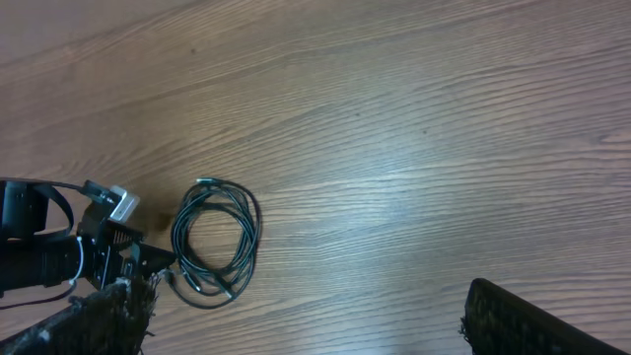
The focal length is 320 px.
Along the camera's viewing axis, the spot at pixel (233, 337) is 19.2 in out.
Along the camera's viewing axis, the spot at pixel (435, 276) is 16.9 in out.
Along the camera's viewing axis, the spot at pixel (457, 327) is 16.3 in out.
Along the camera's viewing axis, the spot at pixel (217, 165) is 21.1 in out.
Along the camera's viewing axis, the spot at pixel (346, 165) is 18.9 in out.
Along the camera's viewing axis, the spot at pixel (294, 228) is 19.2 in out.
